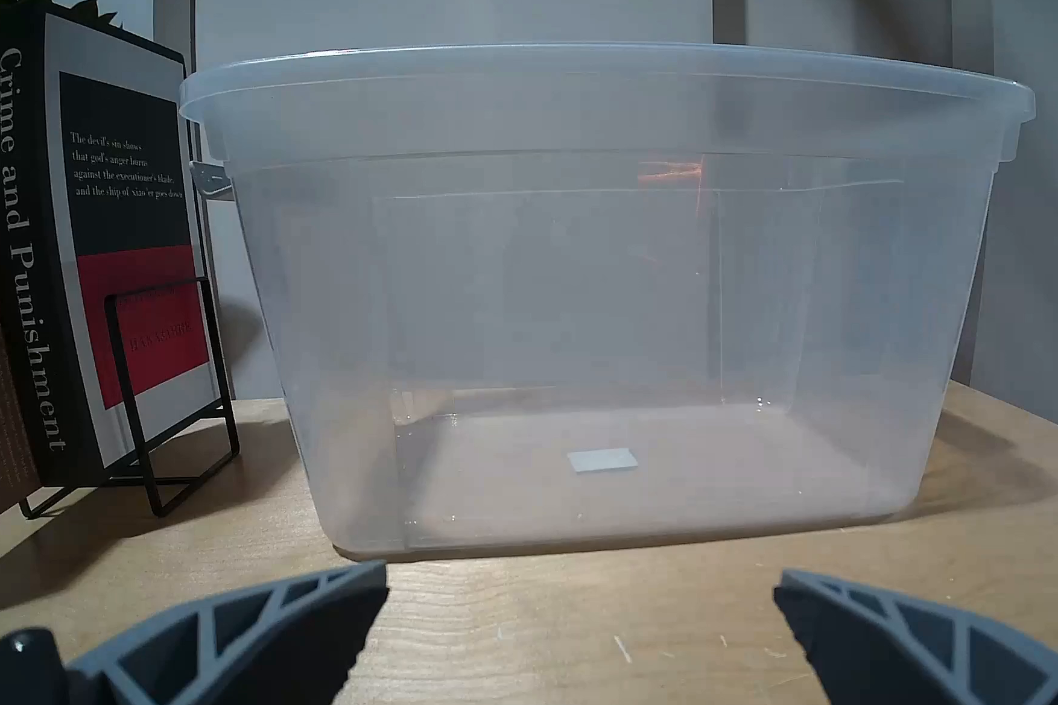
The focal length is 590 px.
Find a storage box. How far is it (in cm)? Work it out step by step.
Position in the image: (602, 313)
Opposite edges: (604, 45), (629, 545)
Size in pixels = sqrt((629 - 604)**2 + (545 - 45)**2) = 501 px
True size ~ 22.5 cm
Depth = focal length * true size / size in pixels = 590 * 22.5 / 501 = 26.5 cm
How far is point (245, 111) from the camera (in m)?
0.205
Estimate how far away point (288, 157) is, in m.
0.215
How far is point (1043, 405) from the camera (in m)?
1.633
